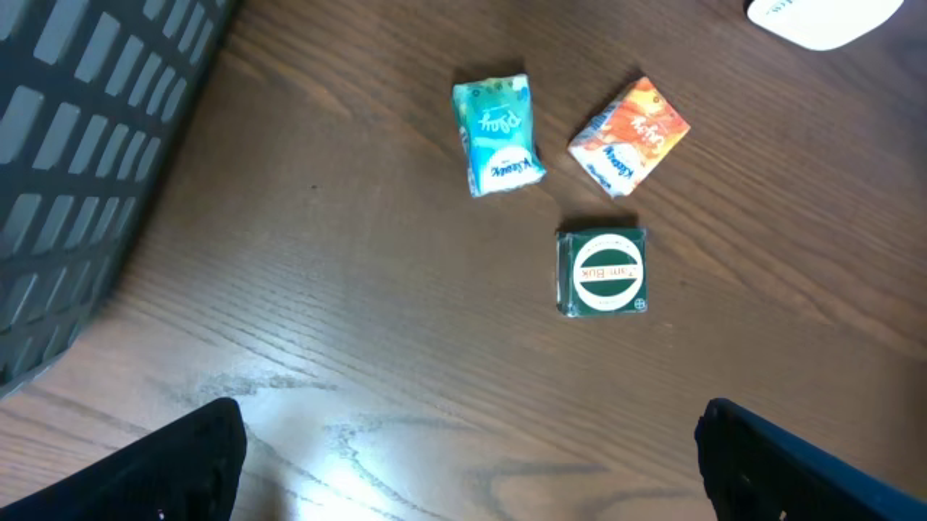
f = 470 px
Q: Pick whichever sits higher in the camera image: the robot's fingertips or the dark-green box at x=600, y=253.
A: the dark-green box at x=600, y=253
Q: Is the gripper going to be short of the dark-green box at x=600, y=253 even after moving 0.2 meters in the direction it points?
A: yes
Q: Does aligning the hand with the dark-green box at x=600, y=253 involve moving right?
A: yes
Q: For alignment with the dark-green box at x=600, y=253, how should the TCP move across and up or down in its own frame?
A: 0.096 meters right, then 0.073 meters down
